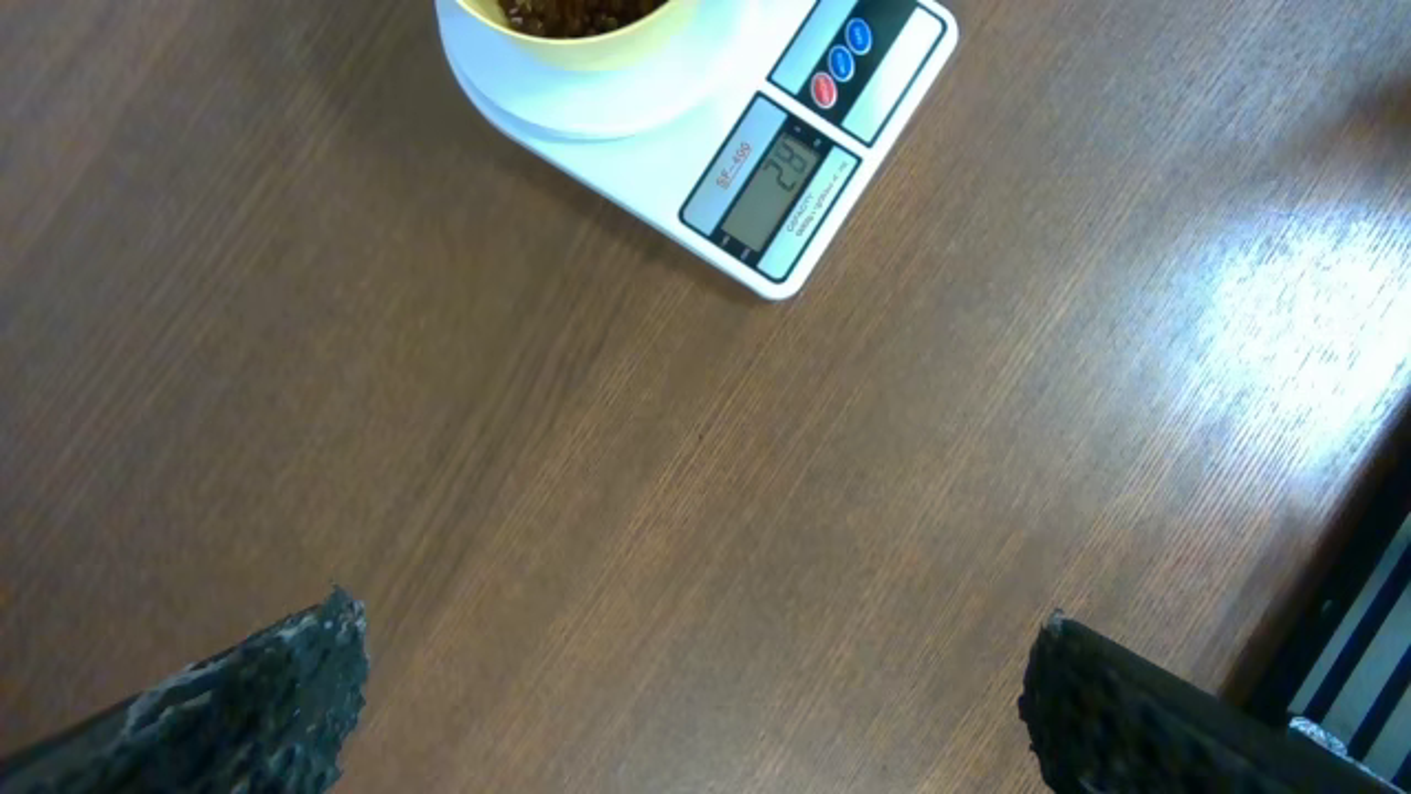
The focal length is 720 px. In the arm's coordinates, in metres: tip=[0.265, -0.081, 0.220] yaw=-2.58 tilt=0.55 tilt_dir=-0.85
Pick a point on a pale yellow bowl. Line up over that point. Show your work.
Pale yellow bowl: pixel (609, 51)
Going straight down, the gripper lands at: (751, 515)
Gap right in the image ≈ -0.054 m
Gap up in the image ≈ 0.183 m
Image right, in the arm's axes = (cos(yaw), sin(yaw)) = (cos(-2.58), sin(-2.58)) = (-0.846, -0.533)
Image up, in the arm's axes = (-sin(yaw), cos(yaw)) = (0.533, -0.846)
Move = gap right × image right + gap up × image up = -0.054 × (-0.846, -0.533) + 0.183 × (0.533, -0.846) = (0.143, -0.126) m
Target = tip + move = (0.265, -0.081) + (0.143, -0.126) = (0.408, -0.207) m
Length of the move = √(0.143² + (-0.126)²) = 0.191 m
Already lined up (within 0.02 m)? 0.191 ≥ 0.02, so no
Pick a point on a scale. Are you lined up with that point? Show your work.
Scale: pixel (733, 135)
Going straight down, the gripper lands at: (751, 515)
Gap right in the image ≈ -0.009 m
Gap up in the image ≈ 0.166 m
Image right, in the arm's axes = (cos(yaw), sin(yaw)) = (cos(-2.58), sin(-2.58)) = (-0.846, -0.533)
Image up, in the arm's axes = (-sin(yaw), cos(yaw)) = (0.533, -0.846)
Move = gap right × image right + gap up × image up = -0.009 × (-0.846, -0.533) + 0.166 × (0.533, -0.846) = (0.096, -0.136) m
Target = tip + move = (0.265, -0.081) + (0.096, -0.136) = (0.361, -0.217) m
Length of the move = √(0.096² + (-0.136)²) = 0.166 m
Lined up (within 0.02 m)? 0.166 ≥ 0.02, so no
